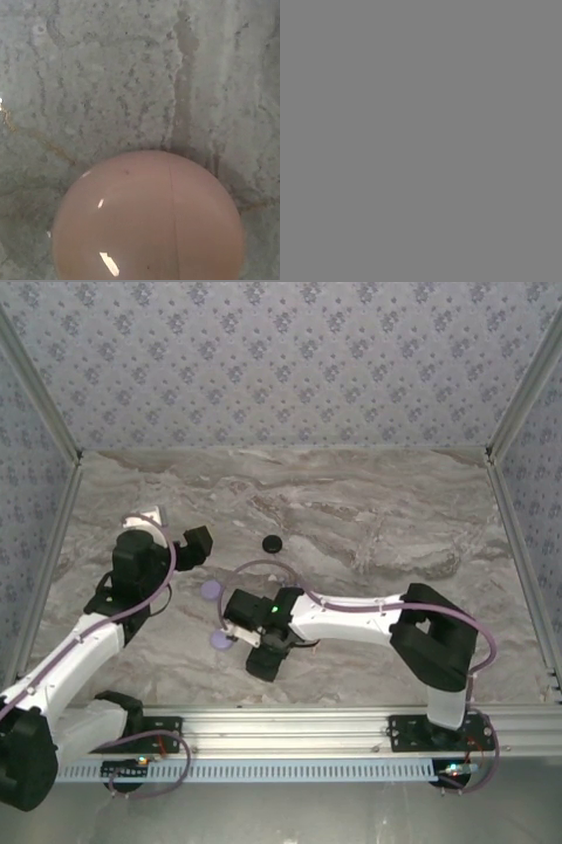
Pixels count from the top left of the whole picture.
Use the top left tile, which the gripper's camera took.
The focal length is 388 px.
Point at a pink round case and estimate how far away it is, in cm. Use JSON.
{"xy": [148, 238], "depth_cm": 9.6}
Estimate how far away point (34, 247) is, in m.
0.113
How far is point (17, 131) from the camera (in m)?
0.103
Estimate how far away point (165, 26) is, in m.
0.097
